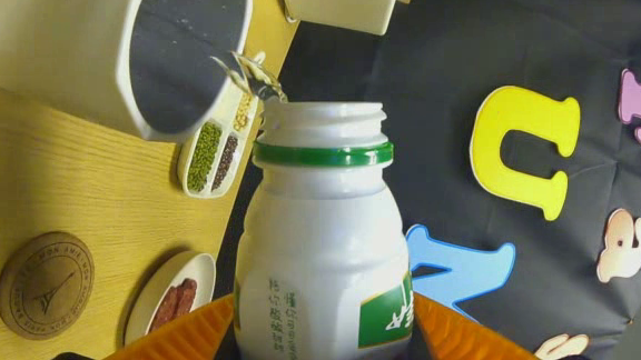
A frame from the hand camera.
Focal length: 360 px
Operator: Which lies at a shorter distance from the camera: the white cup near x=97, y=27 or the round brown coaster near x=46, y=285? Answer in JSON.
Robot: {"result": "white cup"}
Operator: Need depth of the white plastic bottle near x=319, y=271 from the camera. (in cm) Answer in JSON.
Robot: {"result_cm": 9.0}
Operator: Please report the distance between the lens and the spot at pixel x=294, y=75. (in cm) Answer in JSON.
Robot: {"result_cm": 73.6}
